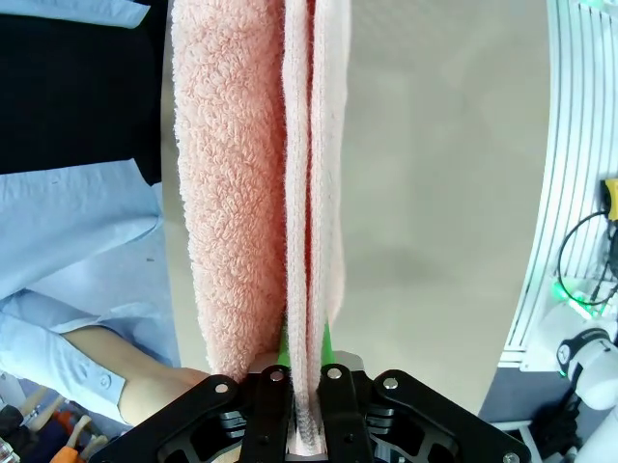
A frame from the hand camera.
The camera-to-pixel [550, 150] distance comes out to 54.4cm.
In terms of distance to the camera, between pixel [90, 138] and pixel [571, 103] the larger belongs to pixel [571, 103].
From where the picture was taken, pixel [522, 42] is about 38.1cm away.
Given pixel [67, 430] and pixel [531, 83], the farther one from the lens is pixel [67, 430].
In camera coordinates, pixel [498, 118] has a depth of 42.2cm.
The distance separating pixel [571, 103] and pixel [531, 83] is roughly 22.3cm.
